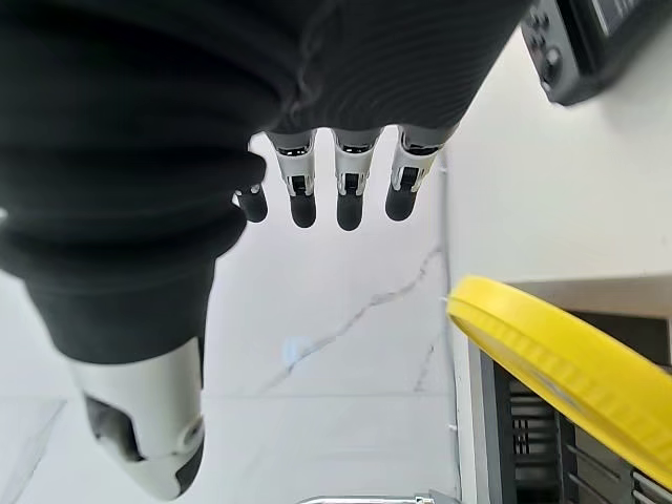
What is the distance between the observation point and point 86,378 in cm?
6.1

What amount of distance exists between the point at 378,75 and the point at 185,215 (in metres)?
0.050

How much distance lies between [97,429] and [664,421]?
0.180 metres

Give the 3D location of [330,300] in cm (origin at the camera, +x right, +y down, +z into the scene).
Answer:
(1.7, 5.5, 56.4)

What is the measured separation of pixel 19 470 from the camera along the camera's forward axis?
25.75 inches

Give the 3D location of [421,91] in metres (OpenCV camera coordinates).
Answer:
(0.023, -0.041, 0.076)

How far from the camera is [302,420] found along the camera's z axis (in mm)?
572

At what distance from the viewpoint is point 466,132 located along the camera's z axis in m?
0.527

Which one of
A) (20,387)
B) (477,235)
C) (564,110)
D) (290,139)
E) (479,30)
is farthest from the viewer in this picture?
(20,387)

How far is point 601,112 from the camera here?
25.4cm

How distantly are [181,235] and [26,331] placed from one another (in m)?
0.825

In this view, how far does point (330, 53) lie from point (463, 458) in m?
0.624

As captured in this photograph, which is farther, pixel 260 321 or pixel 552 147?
pixel 260 321

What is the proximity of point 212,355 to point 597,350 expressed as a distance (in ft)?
1.853

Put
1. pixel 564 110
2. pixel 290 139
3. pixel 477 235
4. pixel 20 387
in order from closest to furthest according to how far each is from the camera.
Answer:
1. pixel 290 139
2. pixel 564 110
3. pixel 477 235
4. pixel 20 387

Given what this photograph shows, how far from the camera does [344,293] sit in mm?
560

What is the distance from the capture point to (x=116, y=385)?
2.48 inches

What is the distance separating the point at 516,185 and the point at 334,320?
330mm

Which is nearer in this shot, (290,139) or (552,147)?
(290,139)

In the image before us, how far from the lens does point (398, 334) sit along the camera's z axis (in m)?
0.547

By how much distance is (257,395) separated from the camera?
1.909ft

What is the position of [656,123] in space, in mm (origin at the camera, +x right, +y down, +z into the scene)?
(208, -90, 201)

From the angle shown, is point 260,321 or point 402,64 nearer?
point 402,64
